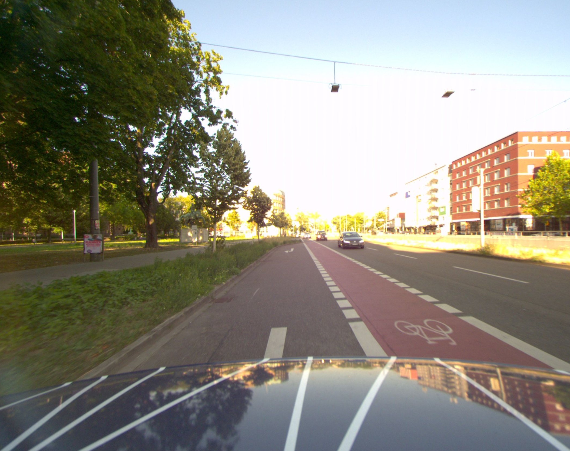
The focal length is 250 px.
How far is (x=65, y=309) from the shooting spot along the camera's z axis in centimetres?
479

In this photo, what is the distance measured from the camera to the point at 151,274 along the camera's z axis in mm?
9062

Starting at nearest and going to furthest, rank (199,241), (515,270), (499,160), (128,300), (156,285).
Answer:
(128,300) → (156,285) → (515,270) → (199,241) → (499,160)

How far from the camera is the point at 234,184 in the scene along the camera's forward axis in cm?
1287

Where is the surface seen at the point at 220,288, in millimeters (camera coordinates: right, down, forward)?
(-1832, 1859, 7343)

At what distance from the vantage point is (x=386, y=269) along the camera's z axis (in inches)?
380

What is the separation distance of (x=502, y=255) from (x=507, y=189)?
51301 mm

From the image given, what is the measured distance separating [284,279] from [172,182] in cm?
1524

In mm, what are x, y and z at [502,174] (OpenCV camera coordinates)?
(45756, -10675, 47414)

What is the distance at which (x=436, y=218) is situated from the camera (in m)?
73.6

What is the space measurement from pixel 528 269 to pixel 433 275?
3.77 meters

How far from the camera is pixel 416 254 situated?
47.7ft

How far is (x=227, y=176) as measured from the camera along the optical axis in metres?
13.0

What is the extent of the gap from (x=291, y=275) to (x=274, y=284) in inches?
64.3

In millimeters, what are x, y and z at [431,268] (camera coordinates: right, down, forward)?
(5952, 1741, 9295)

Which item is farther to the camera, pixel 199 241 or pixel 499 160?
pixel 499 160

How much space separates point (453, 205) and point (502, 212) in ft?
57.4

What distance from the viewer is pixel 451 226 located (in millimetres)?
65755

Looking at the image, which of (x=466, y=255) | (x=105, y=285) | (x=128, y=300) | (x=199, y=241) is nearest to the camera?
(x=128, y=300)

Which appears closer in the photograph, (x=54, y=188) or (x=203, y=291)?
(x=203, y=291)

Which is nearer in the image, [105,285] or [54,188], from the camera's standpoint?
[105,285]

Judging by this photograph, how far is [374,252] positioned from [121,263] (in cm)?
1496

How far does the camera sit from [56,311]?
4603 mm
